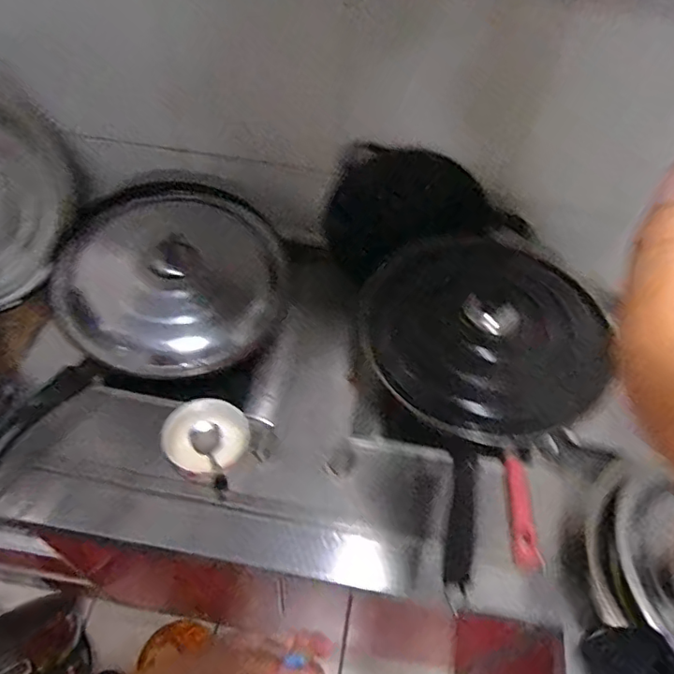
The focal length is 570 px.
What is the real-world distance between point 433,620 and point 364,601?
173 mm

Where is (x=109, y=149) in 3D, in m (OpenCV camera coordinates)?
(-0.413, -0.340, 1.035)

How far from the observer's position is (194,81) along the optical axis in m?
0.90

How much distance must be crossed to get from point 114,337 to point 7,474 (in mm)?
264

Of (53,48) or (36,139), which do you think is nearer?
(53,48)

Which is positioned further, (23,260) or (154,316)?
(23,260)

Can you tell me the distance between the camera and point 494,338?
28.17 inches

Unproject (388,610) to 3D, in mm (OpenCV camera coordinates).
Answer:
(122, 656, 1367)

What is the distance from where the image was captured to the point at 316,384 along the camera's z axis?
2.858 feet

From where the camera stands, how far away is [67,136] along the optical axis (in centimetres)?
98.6

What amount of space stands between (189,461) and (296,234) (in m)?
0.40

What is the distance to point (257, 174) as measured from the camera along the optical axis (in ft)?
3.15

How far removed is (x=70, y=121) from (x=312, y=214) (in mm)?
462

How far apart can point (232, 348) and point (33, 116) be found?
593 millimetres

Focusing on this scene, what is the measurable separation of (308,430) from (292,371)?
106mm

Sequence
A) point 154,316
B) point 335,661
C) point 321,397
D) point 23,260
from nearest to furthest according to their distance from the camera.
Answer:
point 154,316 → point 321,397 → point 23,260 → point 335,661

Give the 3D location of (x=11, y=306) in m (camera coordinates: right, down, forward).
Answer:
(-0.527, -0.049, 0.924)

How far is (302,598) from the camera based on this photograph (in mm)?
1416

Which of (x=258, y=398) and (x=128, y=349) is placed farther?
(x=258, y=398)

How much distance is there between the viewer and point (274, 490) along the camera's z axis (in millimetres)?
795

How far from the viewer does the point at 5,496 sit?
89.8 cm

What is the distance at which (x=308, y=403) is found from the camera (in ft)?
2.81

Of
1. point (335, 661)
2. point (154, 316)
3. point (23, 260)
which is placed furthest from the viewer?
point (335, 661)
